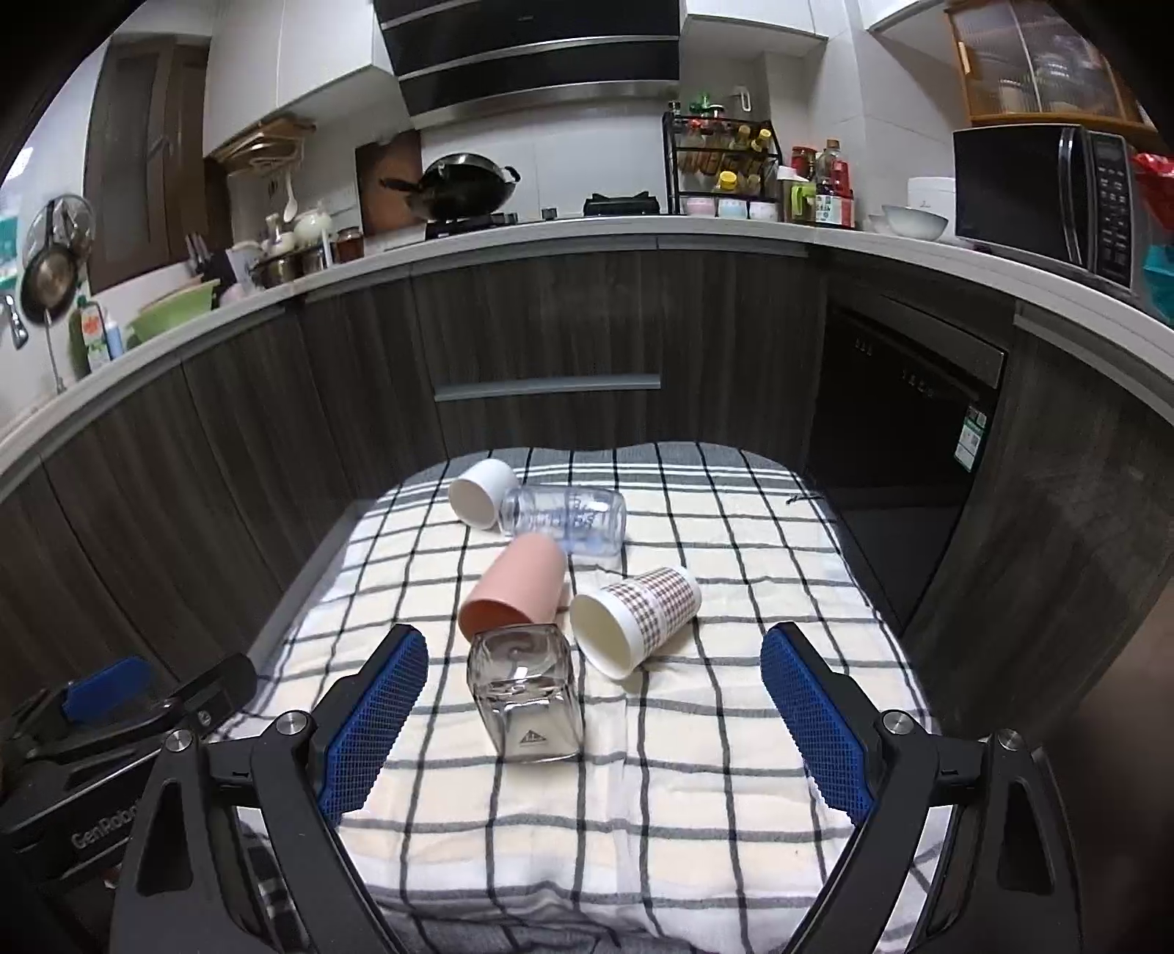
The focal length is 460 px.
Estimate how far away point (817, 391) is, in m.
1.054
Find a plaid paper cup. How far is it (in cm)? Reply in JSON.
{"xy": [635, 617], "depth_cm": 32.0}
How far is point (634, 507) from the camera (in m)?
0.540
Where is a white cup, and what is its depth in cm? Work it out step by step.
Position in the image: (481, 494)
Edges: (466, 523), (497, 458)
Apparent size = √((497 − 466)² + (523 − 458)²) = 72 px
Physical size ≈ 8.4 cm
Distance = focal length × physical size / apparent size = 460 × 8.4 / 72 = 53.7 cm
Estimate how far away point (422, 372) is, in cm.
110.0
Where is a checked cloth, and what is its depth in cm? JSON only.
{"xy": [734, 771], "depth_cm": 26.6}
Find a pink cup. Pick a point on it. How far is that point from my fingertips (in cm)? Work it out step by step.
Where the fingertips would meet: pixel (597, 630), depth ≈ 12.9 cm
Pink cup: pixel (518, 591), depth ≈ 34.3 cm
Ahead = object depth − fingertip depth = 34.3 − 12.9 = 21.4 cm
Right of the fingertips ≈ -5.9 cm
Down from the fingertips ≈ 3.0 cm
Total distance = √(ahead² + right² + down²) = √(21.4² + (-5.9)² + 3.0²) = 22.4 cm
